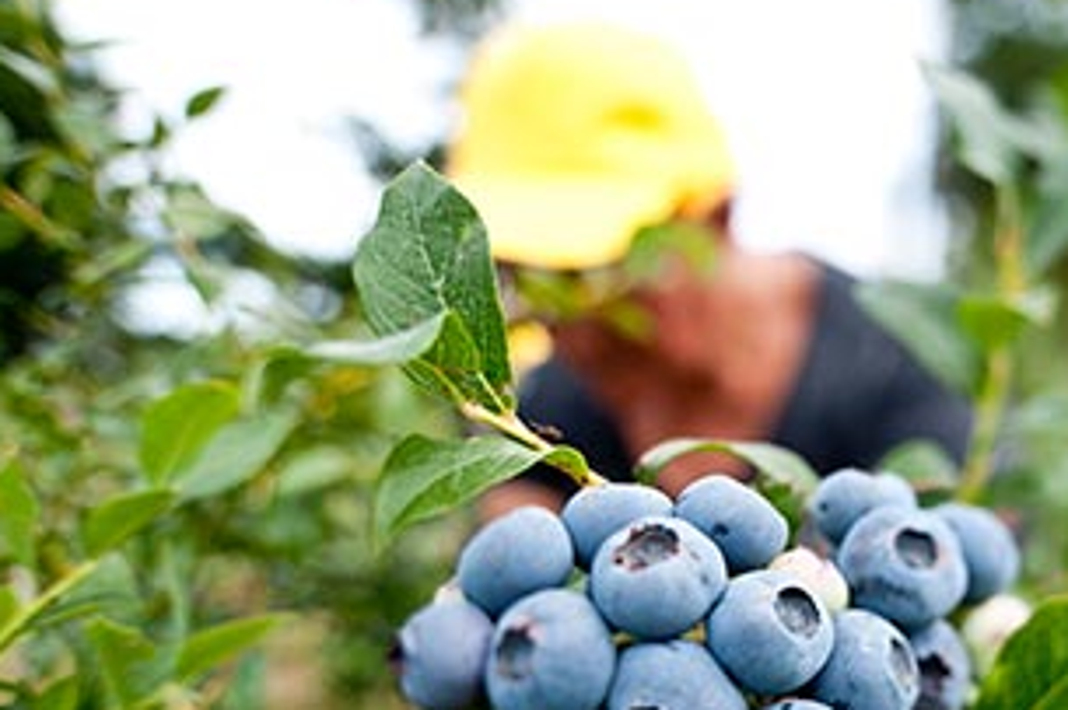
the cluster of blueberries @ 726,659 camera distance (metres)	0.209
estimated depth of the surface at 863,571 (metres)	0.235
the green leaf @ 435,288 camera depth (metres)	0.218
